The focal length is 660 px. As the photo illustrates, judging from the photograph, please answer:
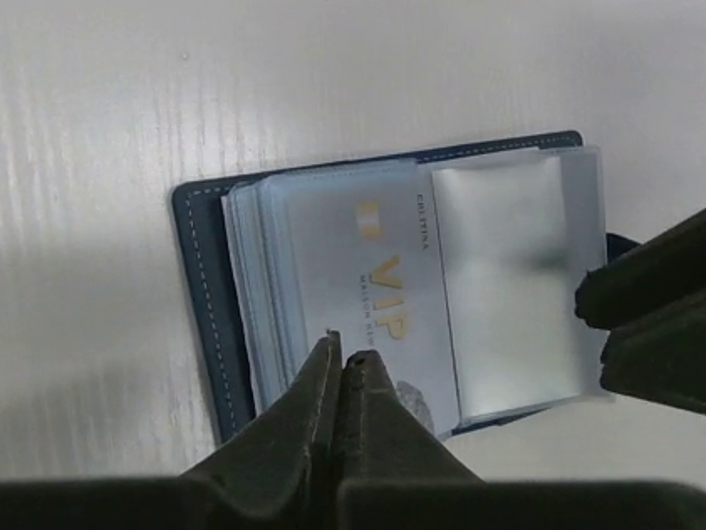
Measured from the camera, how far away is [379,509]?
3.2 cm

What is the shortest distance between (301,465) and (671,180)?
0.297 m

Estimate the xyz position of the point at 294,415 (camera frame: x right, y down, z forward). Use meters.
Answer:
(-0.009, 0.023, 0.101)

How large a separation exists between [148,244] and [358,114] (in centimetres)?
8.0

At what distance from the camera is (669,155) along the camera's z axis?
31.8 centimetres

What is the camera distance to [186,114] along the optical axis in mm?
184

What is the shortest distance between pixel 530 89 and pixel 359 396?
0.190 meters

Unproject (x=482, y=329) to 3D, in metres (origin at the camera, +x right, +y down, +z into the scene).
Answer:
(0.048, 0.024, 0.243)

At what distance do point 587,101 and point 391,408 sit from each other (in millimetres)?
222

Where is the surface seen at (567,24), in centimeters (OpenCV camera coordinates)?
(9.0, -10.1, 27.2)

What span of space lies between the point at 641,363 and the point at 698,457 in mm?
248

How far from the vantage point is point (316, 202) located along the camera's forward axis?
7.56 inches

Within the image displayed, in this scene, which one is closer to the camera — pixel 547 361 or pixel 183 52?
pixel 183 52

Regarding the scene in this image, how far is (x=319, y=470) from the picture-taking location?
3.17 inches

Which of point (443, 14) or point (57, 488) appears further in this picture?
point (443, 14)

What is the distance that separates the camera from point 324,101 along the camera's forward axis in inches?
8.19

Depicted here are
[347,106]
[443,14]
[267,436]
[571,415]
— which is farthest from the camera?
[571,415]

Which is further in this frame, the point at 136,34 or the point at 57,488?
the point at 136,34

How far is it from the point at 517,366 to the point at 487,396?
0.019m

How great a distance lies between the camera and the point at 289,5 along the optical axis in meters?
0.201

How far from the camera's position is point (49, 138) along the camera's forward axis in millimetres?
165

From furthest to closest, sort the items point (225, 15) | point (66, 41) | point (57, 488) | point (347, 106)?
1. point (347, 106)
2. point (225, 15)
3. point (66, 41)
4. point (57, 488)

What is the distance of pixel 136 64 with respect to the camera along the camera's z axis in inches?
6.93
